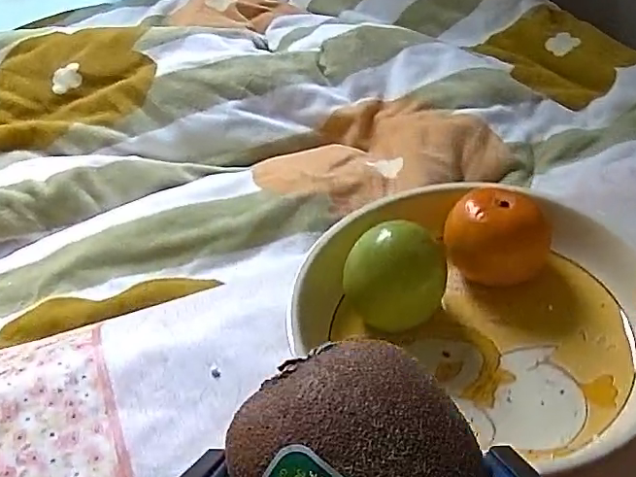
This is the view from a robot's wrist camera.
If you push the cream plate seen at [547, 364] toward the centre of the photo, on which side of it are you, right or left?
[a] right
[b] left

[a]

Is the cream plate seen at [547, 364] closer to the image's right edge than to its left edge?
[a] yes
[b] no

[a]

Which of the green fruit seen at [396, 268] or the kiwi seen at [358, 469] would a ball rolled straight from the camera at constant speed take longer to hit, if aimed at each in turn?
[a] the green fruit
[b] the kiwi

[a]

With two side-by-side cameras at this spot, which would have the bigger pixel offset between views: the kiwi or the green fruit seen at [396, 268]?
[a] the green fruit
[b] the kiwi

[b]

